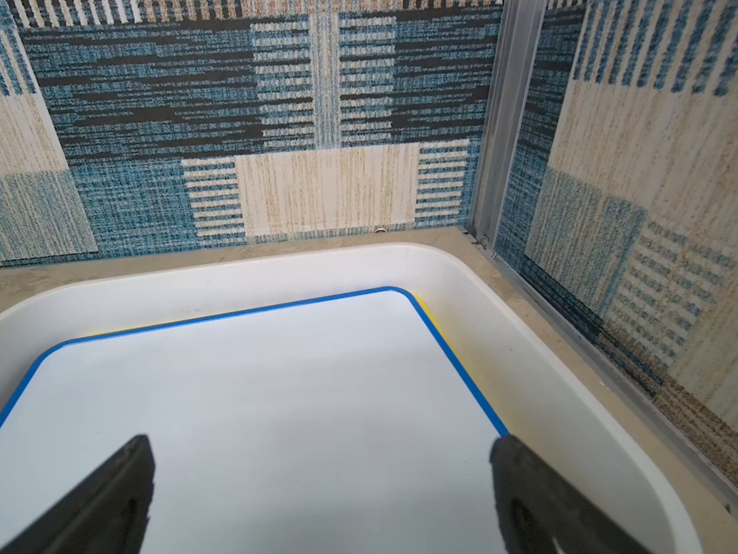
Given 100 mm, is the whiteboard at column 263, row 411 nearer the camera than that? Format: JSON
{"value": false}

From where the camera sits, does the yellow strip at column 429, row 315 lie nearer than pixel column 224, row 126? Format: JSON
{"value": true}

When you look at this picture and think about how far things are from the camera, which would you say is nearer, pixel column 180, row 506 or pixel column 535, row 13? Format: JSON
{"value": "pixel column 180, row 506"}

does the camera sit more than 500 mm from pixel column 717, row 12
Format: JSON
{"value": false}

